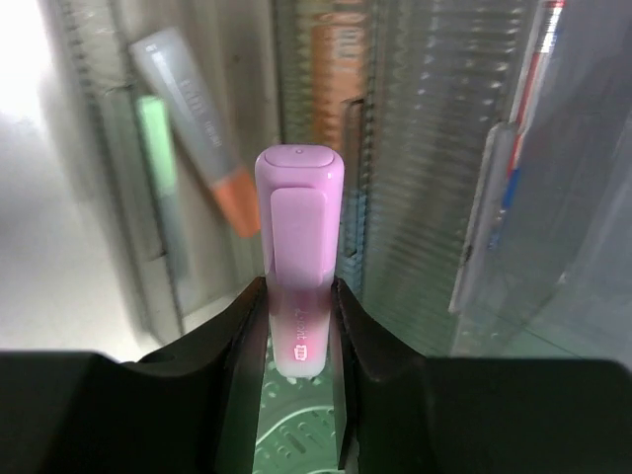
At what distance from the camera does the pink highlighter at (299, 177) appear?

0.107 meters or so.

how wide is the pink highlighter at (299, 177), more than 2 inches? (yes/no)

no

